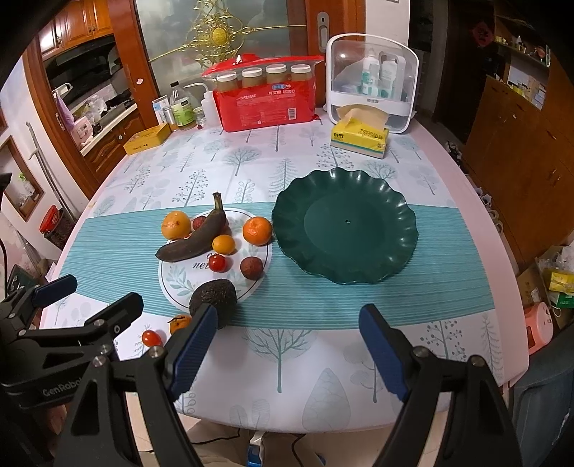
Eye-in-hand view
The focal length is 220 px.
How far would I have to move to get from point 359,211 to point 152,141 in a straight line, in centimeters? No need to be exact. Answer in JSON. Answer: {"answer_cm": 72}
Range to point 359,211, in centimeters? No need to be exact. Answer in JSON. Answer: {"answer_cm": 36}
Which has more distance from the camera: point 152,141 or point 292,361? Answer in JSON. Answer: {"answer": "point 152,141"}
